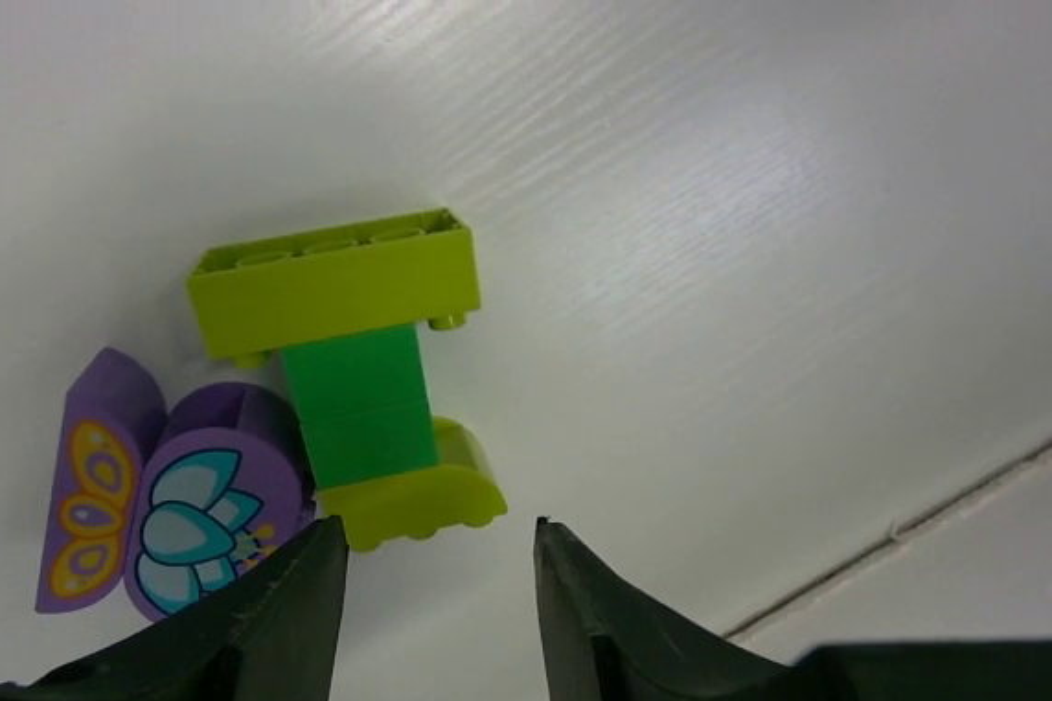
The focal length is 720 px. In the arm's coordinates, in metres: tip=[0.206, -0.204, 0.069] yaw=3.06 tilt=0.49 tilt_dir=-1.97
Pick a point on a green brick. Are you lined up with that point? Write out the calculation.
Green brick: at (379, 442)
Spot straight below the gripper: (418, 457)
Gap right in the picture ~ -0.009 m
Gap up in the picture ~ 0.005 m
Picture right, in the arm's axes = (cos(yaw), sin(yaw)) = (cos(3.06), sin(3.06)) = (-0.997, 0.082)
Picture up, in the arm's axes = (-sin(yaw), cos(yaw)) = (-0.082, -0.997)
Move = gap right * picture right + gap up * picture up = -0.009 * (-0.997, 0.082) + 0.005 * (-0.082, -0.997) = (0.009, -0.006) m
New position = tip + move = (0.206, -0.204) + (0.009, -0.006) = (0.215, -0.210) m
Length of the move = sqrt(0.009**2 + (-0.006)**2) = 0.011 m
Lined up (within 0.02 m)? 0.011 < 0.02, so yes
